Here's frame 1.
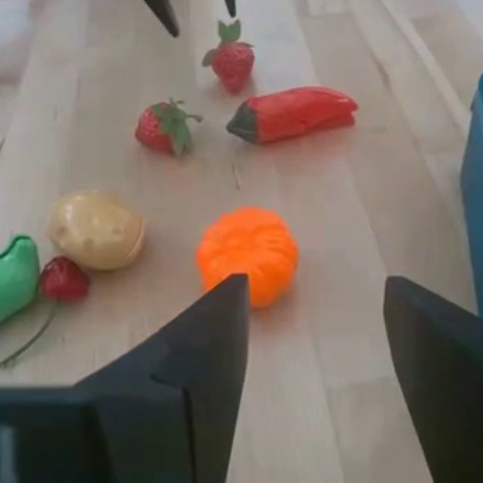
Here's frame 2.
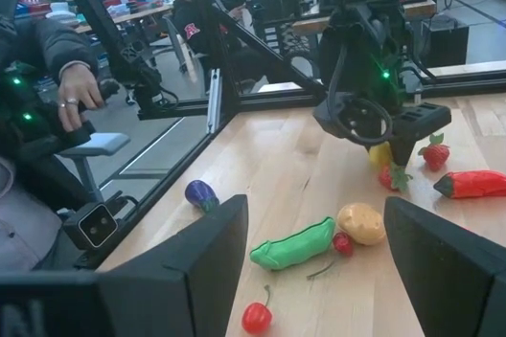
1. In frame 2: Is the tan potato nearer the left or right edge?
right
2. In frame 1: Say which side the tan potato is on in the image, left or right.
left
